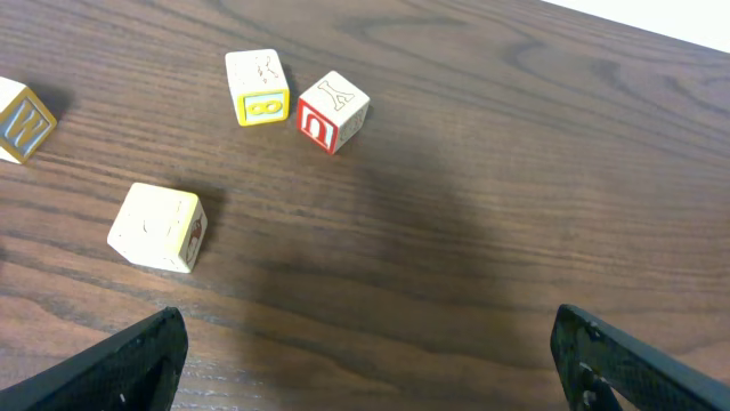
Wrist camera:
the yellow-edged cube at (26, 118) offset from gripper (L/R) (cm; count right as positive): -16.5
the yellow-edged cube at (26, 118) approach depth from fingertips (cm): 10.8
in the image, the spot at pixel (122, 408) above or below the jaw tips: below
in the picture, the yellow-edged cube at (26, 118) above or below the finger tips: above
